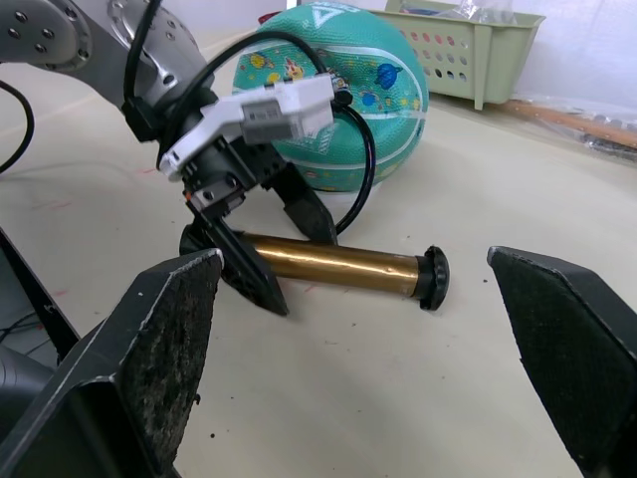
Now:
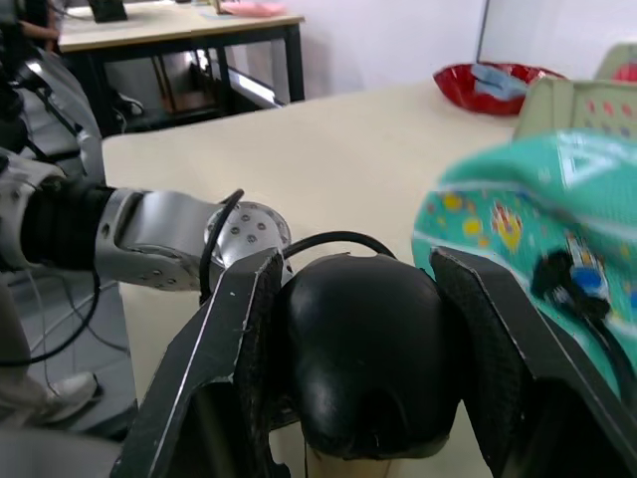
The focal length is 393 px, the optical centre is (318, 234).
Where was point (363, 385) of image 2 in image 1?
moved
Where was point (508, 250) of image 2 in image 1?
hidden
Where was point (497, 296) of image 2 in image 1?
on the gripper
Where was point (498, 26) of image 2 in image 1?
out of view
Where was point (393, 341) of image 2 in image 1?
on the gripper
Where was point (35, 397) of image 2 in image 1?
out of view
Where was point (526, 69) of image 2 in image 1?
hidden
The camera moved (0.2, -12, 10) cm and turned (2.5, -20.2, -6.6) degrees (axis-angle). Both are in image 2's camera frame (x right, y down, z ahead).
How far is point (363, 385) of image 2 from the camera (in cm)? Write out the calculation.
In image 1: it moved, so can't triangulate
Estimated depth ≈ 6.5 cm
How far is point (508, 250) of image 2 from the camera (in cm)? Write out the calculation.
In image 1: hidden, so can't triangulate
Estimated depth ≈ 23.4 cm
